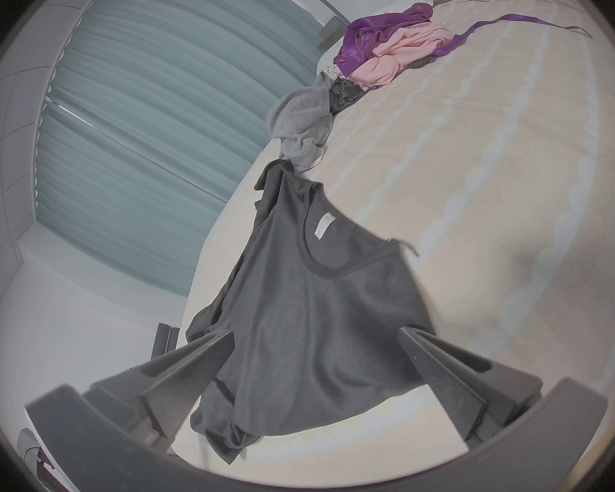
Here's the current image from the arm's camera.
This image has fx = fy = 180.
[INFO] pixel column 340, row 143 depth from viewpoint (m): 0.292
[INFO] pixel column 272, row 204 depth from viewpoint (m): 0.356
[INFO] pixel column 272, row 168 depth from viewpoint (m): 0.336
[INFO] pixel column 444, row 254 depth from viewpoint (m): 0.106
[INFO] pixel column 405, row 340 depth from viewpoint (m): 0.081
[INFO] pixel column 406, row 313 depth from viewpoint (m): 0.110
